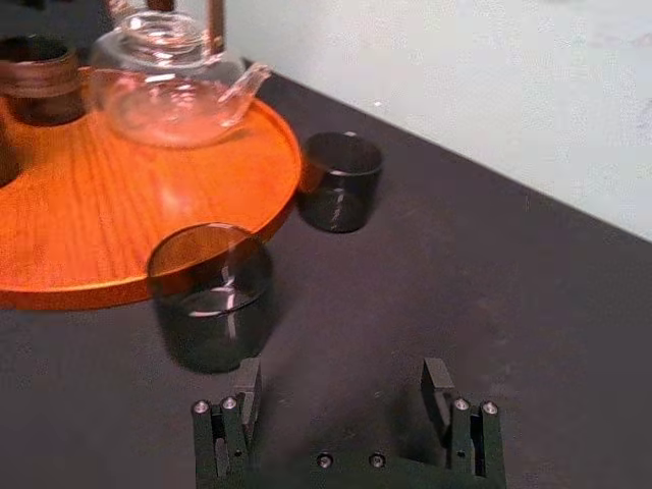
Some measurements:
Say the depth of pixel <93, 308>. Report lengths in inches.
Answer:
around 9.8 in
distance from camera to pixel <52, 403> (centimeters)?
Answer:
around 20.5 cm
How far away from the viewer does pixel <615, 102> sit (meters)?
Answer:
around 0.367 m
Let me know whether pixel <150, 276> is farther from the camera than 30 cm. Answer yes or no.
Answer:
no
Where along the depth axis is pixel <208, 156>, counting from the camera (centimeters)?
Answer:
around 38.1 cm
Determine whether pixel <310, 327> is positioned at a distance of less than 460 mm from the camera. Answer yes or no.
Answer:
yes
